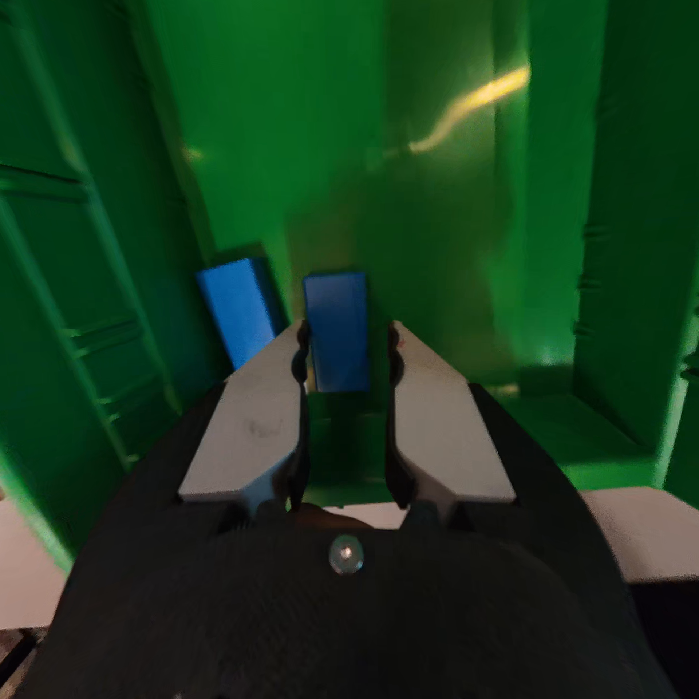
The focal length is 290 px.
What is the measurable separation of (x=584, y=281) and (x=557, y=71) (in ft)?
0.29

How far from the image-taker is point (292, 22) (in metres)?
0.12

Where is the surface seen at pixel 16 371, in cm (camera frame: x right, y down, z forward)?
(-8.7, 0.6, 7.7)

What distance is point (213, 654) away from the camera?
0.04 meters

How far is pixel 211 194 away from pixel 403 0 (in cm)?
11.0

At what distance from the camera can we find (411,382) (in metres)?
0.09

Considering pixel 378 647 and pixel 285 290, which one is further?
pixel 285 290

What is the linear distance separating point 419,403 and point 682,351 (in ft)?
0.32

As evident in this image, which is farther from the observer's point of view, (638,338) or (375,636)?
(638,338)

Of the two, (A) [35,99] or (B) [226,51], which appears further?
(B) [226,51]

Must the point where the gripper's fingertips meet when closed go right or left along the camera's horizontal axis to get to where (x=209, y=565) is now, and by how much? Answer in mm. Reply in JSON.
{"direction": "left", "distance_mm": 22}

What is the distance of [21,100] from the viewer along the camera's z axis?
3.27 inches

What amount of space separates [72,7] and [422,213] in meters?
0.14

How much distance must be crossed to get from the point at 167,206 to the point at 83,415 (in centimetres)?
9.3

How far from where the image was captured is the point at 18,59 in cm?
8.3

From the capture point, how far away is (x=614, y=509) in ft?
0.63

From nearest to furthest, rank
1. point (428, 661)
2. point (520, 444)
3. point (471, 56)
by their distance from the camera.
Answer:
point (428, 661) < point (520, 444) < point (471, 56)

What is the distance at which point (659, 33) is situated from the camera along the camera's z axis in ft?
0.31

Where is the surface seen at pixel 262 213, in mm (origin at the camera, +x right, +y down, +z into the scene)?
(-43, -66, 143)

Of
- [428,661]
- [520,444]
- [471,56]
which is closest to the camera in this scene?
[428,661]

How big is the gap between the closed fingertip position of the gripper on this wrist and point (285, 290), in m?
0.04

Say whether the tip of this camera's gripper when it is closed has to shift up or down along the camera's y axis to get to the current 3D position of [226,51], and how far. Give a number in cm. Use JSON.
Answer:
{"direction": "up", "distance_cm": 11.0}

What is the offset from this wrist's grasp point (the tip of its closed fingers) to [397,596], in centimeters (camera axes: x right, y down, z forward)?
(0.8, 5.2, -10.8)

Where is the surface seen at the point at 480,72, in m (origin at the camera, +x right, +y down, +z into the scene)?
(0.053, -0.112, 0.119)

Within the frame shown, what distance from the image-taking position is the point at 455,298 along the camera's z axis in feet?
0.49

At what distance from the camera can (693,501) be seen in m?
0.11

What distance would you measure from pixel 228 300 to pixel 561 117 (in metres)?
0.17
